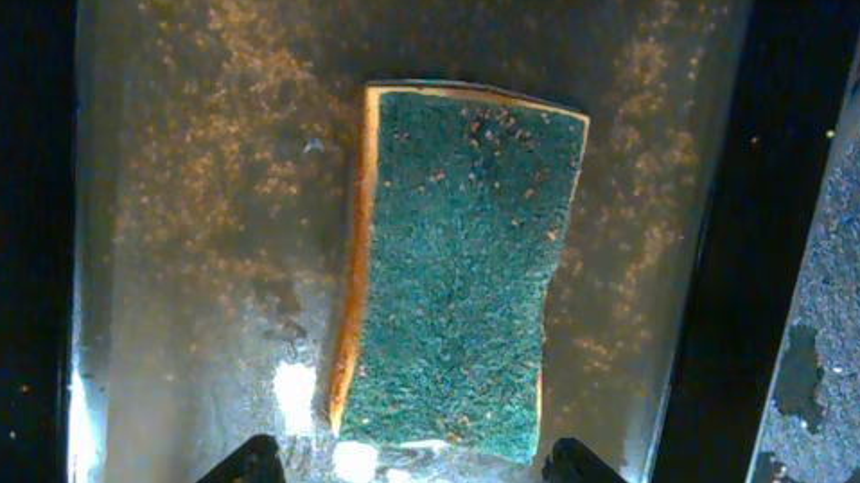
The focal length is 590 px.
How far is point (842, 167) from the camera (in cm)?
16.3
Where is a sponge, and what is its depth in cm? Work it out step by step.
Location: (473, 149)
Edges: (434, 438), (479, 87)
Size in pixels = sqrt((479 - 434)^2 + (438 - 87)^2) = 354 px
Physical size: about 8.5 cm
Distance = focal length * physical size / size in pixels = 590 * 8.5 / 354 = 14.2 cm
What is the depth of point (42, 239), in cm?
14.8
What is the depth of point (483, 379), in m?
0.14
